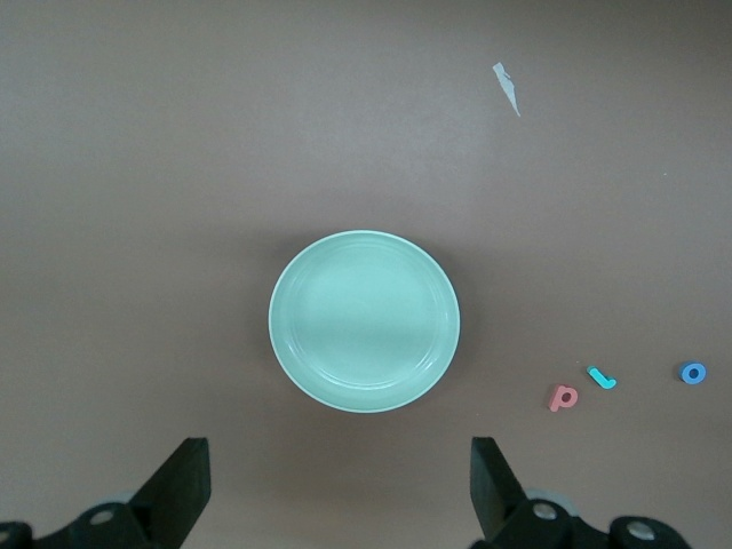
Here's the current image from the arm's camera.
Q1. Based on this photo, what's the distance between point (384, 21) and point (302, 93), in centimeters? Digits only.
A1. 10.4

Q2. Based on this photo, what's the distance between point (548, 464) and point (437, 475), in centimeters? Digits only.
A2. 13.0

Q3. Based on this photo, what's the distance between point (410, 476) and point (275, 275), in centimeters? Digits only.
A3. 28.5

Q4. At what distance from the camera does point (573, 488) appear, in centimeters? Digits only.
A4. 51.9

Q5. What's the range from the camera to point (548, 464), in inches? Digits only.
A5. 20.2

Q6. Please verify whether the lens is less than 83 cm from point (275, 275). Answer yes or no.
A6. Yes.

